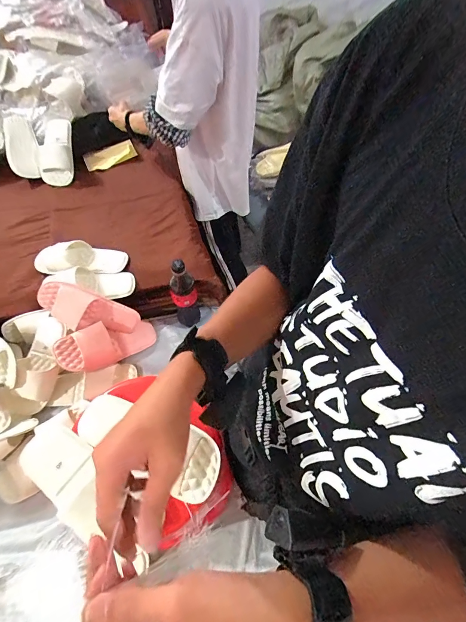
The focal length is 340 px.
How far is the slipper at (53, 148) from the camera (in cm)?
109.4
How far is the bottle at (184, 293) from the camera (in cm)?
83.9
